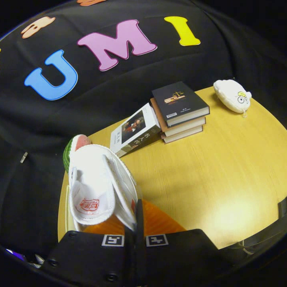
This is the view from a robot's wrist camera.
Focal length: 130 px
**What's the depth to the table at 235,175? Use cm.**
32.6cm

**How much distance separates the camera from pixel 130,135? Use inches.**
20.7in

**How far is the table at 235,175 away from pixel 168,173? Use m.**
0.232m

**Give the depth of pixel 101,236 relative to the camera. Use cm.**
6.0cm

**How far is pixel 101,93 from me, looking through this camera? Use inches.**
27.7in

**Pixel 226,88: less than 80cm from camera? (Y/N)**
Y

